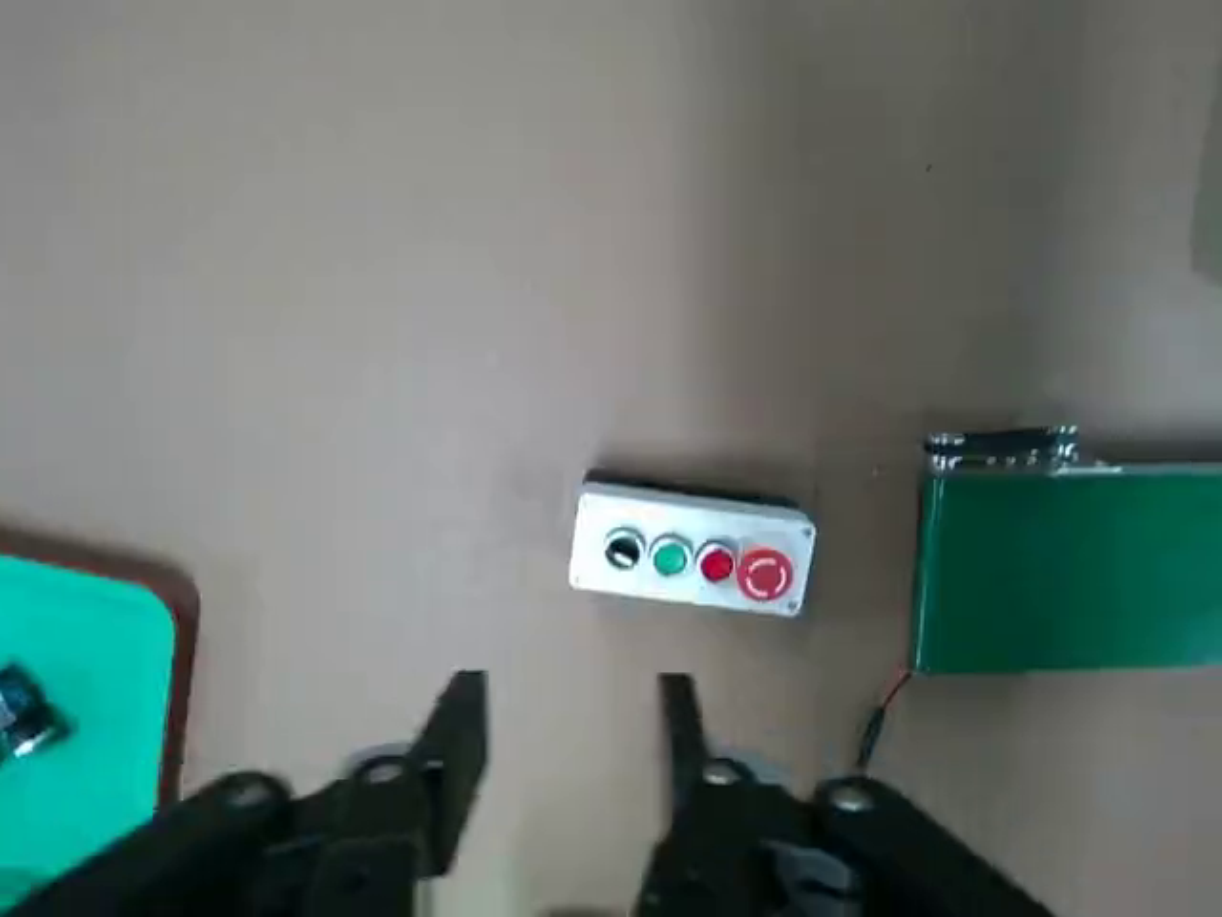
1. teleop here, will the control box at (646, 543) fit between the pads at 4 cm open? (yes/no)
No.
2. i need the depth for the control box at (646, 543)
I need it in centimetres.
The control box at (646, 543) sits about 52.4 cm away.
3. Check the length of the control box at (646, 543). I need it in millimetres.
About 168 mm, I think.
